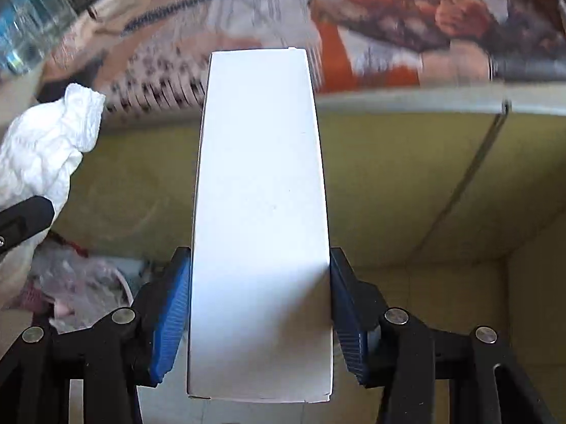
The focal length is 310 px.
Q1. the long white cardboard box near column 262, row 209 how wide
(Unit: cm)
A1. 4.8 cm.

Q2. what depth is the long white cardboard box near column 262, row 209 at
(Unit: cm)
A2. 11.2 cm.

